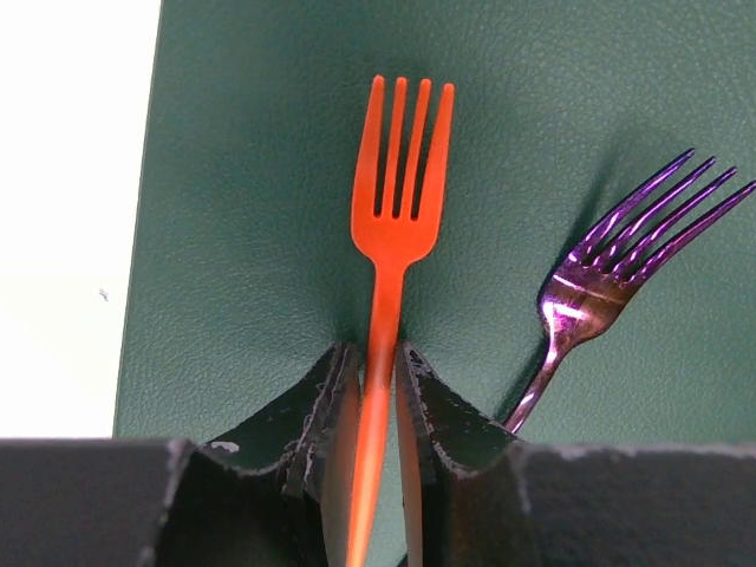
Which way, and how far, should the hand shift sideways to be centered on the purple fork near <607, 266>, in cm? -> Right: 6.3 cm.
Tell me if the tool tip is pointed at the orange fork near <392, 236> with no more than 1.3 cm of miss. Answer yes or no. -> No.
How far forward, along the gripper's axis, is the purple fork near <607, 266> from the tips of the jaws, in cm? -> 1.2 cm.
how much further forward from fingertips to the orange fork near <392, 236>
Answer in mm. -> 17 mm.
